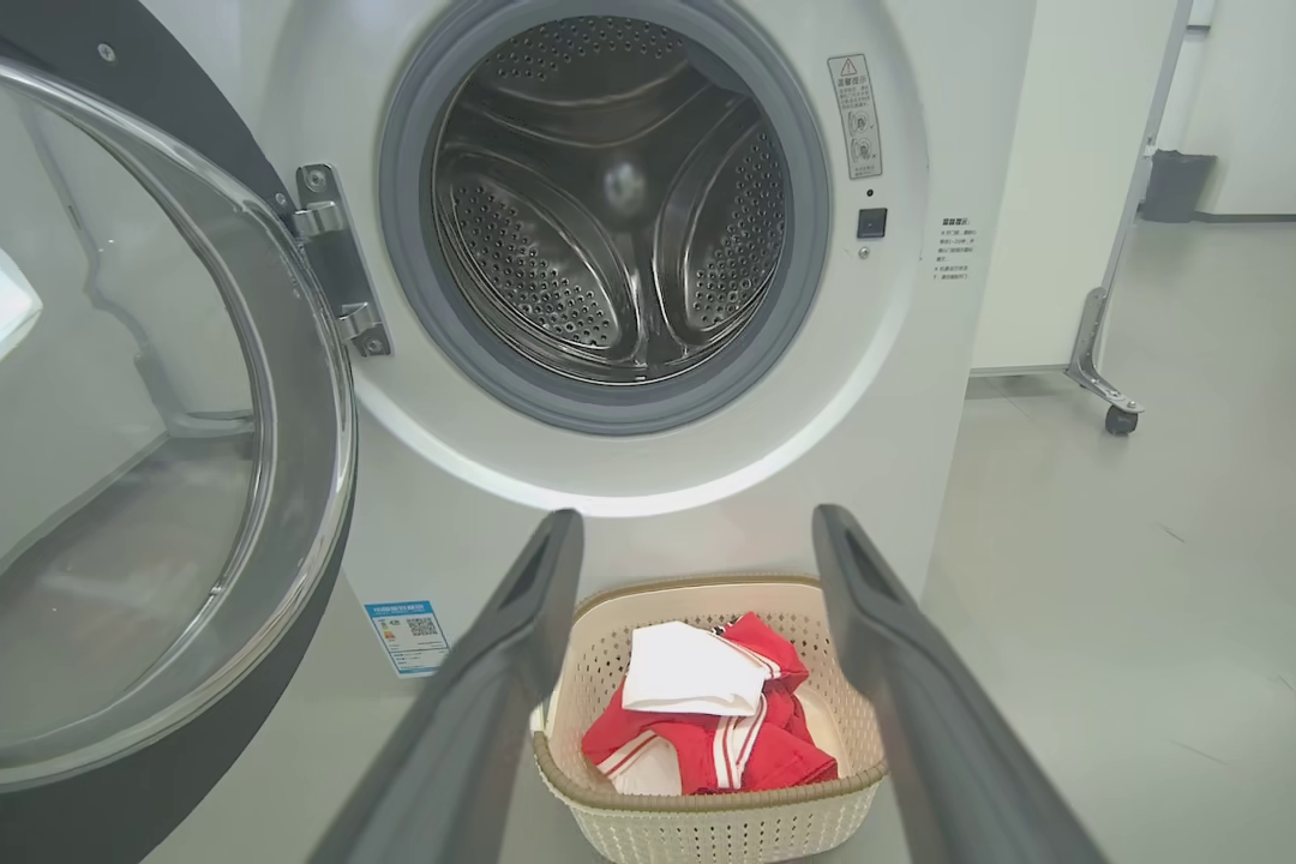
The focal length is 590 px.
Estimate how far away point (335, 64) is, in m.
0.375
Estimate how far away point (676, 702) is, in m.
0.495
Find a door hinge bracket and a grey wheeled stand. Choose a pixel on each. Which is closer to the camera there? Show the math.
Door hinge bracket: pixel (322, 220), depth: about 41.6 cm
Grey wheeled stand: pixel (1085, 367), depth: about 116.7 cm
Depths: 41.6 < 116.7
Answer: door hinge bracket
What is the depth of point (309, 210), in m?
0.405
